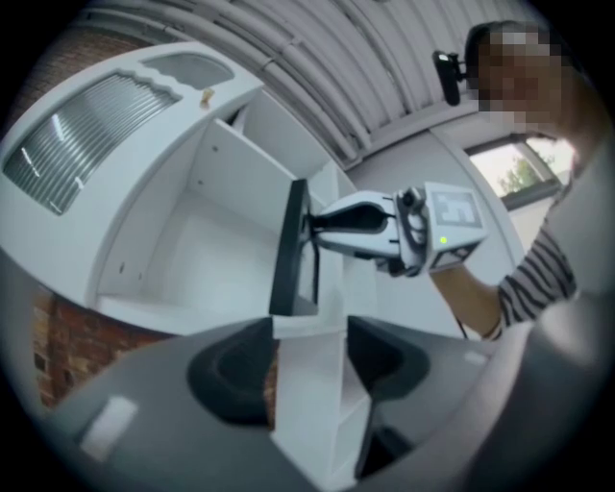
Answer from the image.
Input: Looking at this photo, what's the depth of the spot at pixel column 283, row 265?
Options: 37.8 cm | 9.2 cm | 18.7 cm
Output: 9.2 cm
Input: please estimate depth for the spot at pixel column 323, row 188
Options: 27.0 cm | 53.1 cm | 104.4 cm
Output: 53.1 cm
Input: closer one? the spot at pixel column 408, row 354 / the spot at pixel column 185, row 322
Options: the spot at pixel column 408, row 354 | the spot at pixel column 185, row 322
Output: the spot at pixel column 408, row 354
